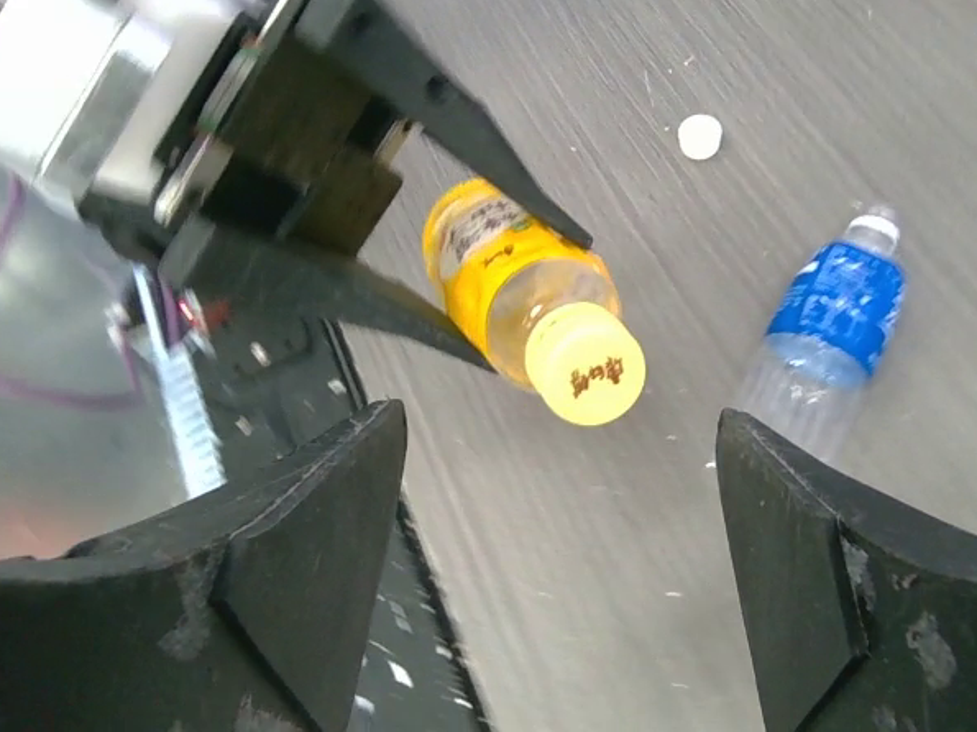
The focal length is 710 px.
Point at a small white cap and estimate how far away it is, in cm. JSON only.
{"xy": [698, 132], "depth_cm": 52.7}
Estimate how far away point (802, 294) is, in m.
0.42
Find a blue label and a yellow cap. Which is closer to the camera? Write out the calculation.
Blue label: pixel (839, 309), depth ≈ 40.9 cm
Yellow cap: pixel (583, 355), depth ≈ 19.0 cm
Depths: 19.0 < 40.9
Closer: yellow cap
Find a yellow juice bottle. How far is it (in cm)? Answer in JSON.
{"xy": [524, 284], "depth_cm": 22.4}
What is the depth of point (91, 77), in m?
0.15
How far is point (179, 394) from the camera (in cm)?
52.1
